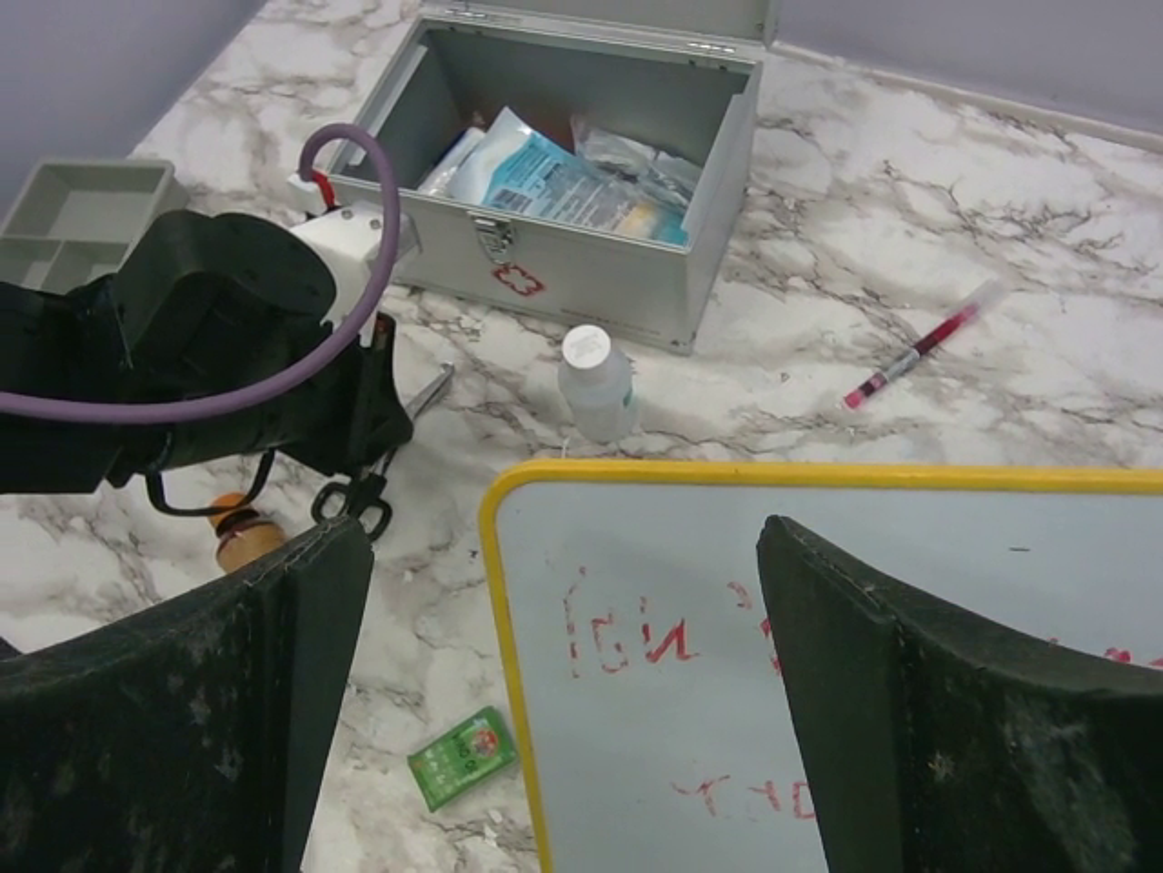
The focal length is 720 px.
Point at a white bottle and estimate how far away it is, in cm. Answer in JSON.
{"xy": [595, 381], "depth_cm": 41.9}
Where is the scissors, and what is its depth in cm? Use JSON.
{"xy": [357, 499], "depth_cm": 49.8}
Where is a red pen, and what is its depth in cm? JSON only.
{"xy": [991, 291], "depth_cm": 49.8}
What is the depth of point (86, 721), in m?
0.066
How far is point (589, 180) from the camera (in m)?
0.520
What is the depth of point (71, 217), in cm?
65.0
